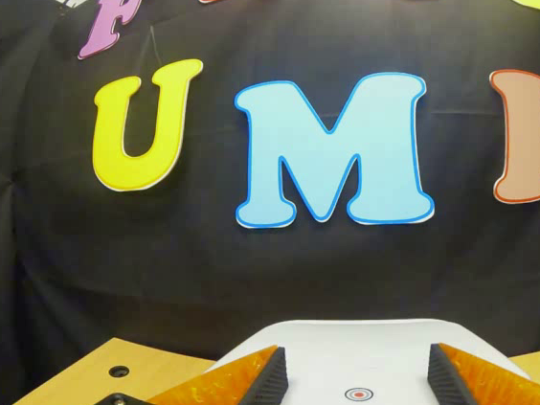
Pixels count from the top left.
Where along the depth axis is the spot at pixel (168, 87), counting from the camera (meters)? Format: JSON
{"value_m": 0.581}
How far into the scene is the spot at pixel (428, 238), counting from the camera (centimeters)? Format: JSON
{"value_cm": 45.8}
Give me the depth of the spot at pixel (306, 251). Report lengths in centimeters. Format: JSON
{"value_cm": 51.3}
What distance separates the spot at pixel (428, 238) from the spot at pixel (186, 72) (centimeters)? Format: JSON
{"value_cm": 60.1}
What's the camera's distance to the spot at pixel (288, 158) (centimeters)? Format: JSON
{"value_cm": 50.6}
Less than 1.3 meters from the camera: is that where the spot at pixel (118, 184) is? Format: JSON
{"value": true}
